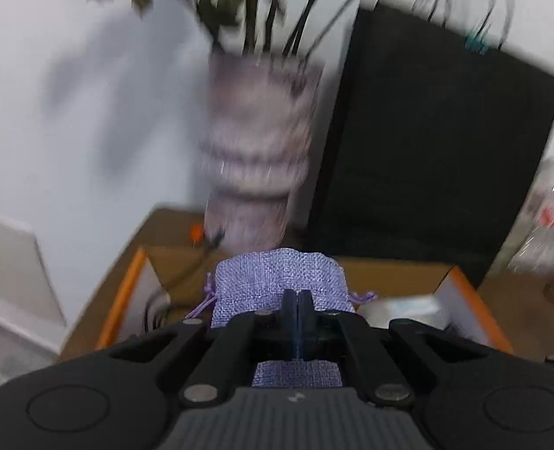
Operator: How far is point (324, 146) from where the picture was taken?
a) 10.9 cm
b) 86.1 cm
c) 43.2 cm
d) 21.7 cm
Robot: c)
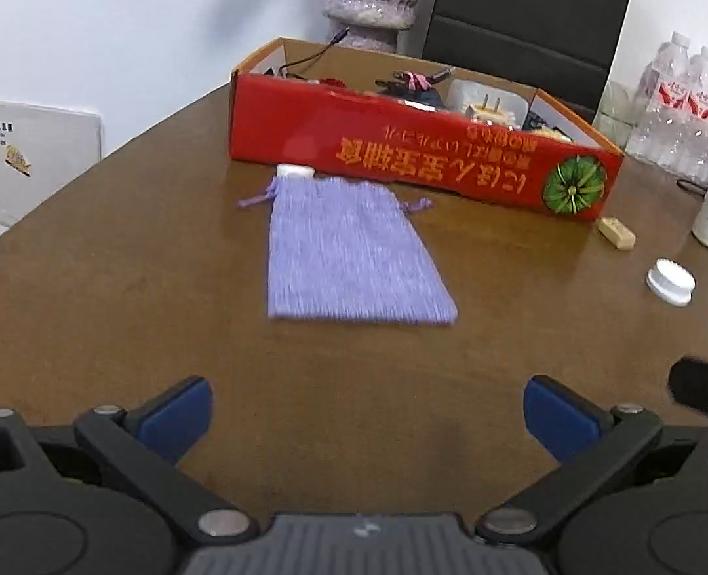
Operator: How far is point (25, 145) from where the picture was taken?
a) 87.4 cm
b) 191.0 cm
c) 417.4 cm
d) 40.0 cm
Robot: a)
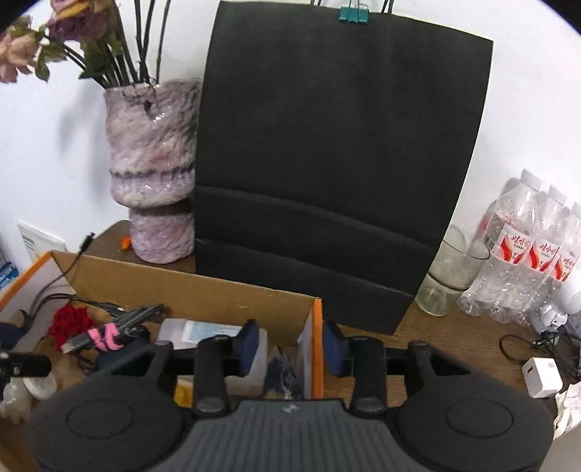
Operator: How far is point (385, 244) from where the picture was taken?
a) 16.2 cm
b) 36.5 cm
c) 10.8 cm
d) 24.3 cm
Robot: d)
